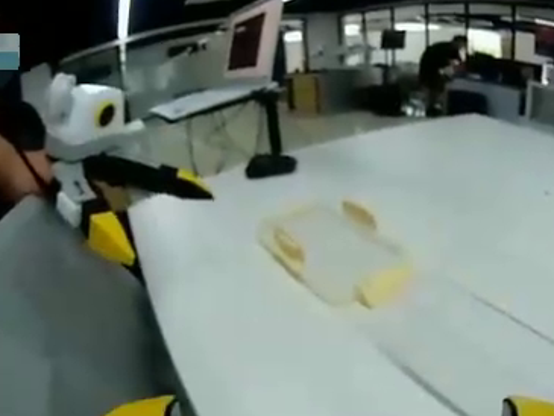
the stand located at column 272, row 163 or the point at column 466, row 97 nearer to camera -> stand located at column 272, row 163
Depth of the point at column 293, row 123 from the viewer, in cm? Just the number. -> 450.2
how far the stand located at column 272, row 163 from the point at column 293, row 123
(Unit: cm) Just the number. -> 407.2
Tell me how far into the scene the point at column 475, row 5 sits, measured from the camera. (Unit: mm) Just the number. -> 3847
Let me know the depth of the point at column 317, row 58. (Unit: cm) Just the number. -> 532.8
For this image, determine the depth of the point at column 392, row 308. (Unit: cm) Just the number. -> 25.6
